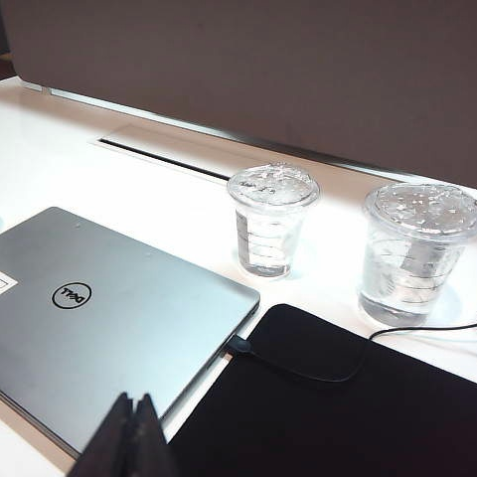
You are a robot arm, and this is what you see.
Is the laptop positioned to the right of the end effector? no
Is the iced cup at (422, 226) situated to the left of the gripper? no
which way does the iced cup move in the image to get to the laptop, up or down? down
